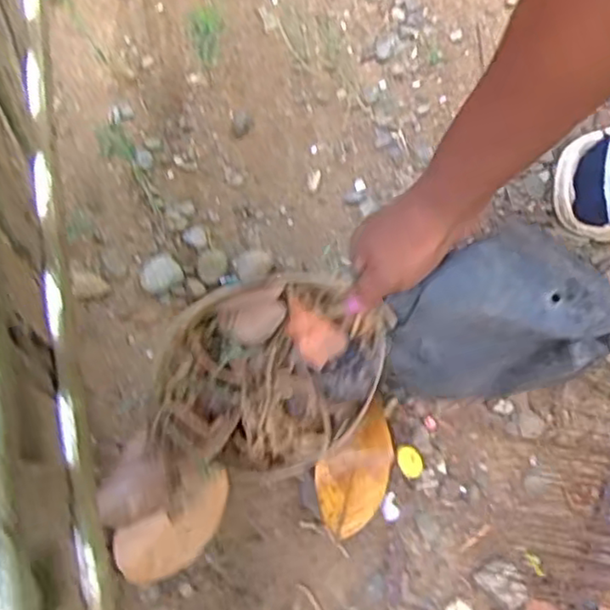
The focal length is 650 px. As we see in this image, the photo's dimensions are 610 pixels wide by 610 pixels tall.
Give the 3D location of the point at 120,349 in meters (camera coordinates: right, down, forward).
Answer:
(-0.165, 0.040, 0.578)

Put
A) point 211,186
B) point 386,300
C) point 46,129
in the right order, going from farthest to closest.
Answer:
point 211,186
point 386,300
point 46,129

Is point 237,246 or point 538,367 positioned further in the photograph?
point 237,246

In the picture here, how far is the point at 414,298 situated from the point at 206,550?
0.30 metres

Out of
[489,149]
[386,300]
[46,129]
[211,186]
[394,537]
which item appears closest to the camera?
[489,149]

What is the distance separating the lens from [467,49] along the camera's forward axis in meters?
0.65

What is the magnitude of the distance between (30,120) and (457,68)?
42.9cm

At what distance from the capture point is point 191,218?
2.014 feet

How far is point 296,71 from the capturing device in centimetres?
64.6

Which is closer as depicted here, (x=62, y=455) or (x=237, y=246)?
(x=62, y=455)

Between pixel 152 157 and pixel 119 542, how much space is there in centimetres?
34.7

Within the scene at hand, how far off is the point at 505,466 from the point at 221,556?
0.27 metres

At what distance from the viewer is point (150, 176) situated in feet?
2.02

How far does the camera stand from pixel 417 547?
57.3 cm

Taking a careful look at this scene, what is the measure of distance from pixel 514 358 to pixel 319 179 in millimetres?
255

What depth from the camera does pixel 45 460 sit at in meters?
0.35

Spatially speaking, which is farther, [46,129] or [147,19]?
[147,19]

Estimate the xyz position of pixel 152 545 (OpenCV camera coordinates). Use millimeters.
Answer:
(-129, 203, 547)

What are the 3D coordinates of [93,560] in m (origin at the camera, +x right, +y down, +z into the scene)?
(-0.114, 0.137, 0.348)

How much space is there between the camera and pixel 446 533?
57.1 cm

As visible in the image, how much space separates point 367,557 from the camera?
57.1 centimetres

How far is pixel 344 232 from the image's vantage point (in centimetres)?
62.0

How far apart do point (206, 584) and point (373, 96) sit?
480 millimetres
